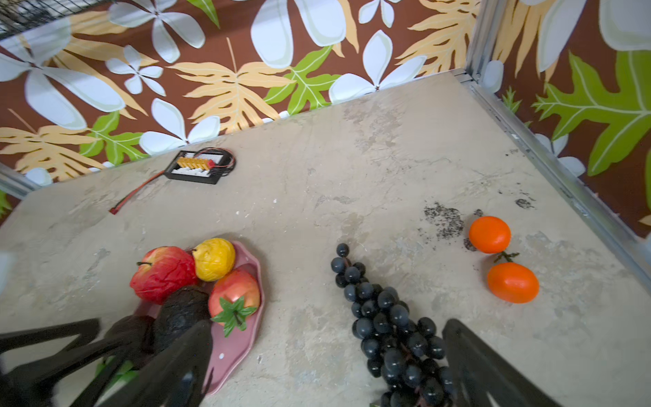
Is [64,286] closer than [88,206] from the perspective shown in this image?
Yes

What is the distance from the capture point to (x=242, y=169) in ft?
1.584

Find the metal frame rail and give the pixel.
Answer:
[548, 165]

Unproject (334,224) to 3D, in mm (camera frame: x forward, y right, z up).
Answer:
(364, 14, -30)

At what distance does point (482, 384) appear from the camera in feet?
0.225

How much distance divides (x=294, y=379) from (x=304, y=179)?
0.282 metres

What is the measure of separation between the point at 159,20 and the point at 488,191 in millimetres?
621

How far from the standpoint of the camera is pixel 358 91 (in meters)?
0.565

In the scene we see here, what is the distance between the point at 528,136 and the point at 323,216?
40.2cm

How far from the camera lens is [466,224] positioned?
1.052ft

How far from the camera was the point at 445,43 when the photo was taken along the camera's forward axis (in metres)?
0.507

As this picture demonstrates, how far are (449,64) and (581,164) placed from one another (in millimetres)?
324

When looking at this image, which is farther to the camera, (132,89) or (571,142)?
(132,89)

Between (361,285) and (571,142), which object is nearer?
(361,285)

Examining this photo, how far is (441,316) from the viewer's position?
0.268 meters

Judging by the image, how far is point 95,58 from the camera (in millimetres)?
448

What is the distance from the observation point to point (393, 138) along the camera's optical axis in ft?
1.449

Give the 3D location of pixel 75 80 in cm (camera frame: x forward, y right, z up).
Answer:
(47.2, -51.4, 23.5)
